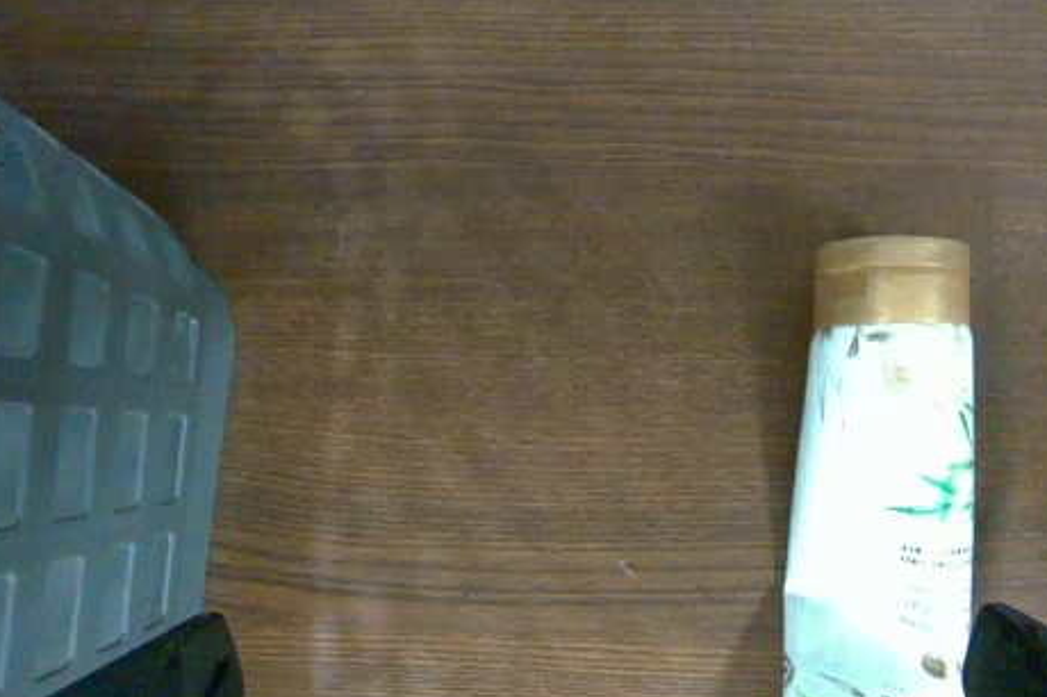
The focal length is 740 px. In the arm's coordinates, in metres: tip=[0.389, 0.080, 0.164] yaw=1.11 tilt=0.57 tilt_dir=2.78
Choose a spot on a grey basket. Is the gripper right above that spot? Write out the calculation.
Grey basket: at (55, 338)
Spot straight below the gripper: (635, 535)
Error right in the image: about -0.132 m
Error up in the image: about 0.052 m
Image right, in the arm's axes = (cos(yaw), sin(yaw)) = (cos(1.11), sin(1.11)) = (0.445, 0.896)
Image up, in the arm's axes = (-sin(yaw), cos(yaw)) = (-0.896, 0.445)
Move = error right * image right + error up * image up = -0.132 * (0.445, 0.896) + 0.052 * (-0.896, 0.445) = (-0.105, -0.095) m
Goal = tip + move = (0.389, 0.080) + (-0.105, -0.095) = (0.284, -0.015) m
Length of the move = sqrt((-0.105)^2 + (-0.095)^2) = 0.142 m
Lined up (within 0.02 m)? 0.142 >= 0.02, so no
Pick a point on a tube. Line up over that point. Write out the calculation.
Tube: at (881, 547)
Spot straight below the gripper: (635, 535)
Error right in the image: about 0.080 m
Error up in the image: about 0.000 m
Image right, in the arm's axes = (cos(yaw), sin(yaw)) = (cos(1.11), sin(1.11)) = (0.445, 0.896)
Image up, in the arm's axes = (-sin(yaw), cos(yaw)) = (-0.896, 0.445)
Move = error right * image right + error up * image up = 0.080 * (0.445, 0.896) + 0.000 * (-0.896, 0.445) = (0.036, 0.072) m
Goal = tip + move = (0.389, 0.080) + (0.036, 0.072) = (0.425, 0.152) m
Length of the move = sqrt(0.036^2 + 0.072^2) = 0.080 m
Already lined up (within 0.02 m)? 0.080 >= 0.02, so no
